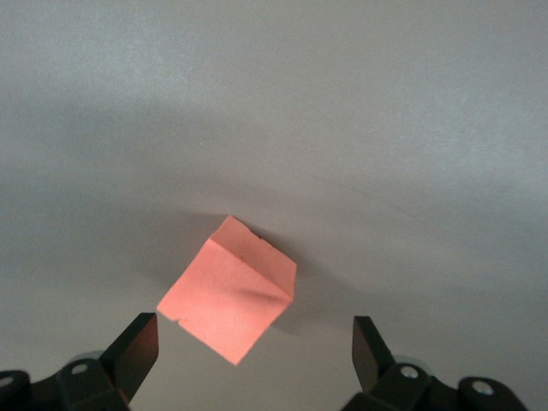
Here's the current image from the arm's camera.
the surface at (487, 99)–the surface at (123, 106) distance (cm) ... 25
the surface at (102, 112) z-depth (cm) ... 24
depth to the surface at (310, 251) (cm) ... 25
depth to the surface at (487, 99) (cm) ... 22
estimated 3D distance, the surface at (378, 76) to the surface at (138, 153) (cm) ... 18
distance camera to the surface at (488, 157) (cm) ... 22
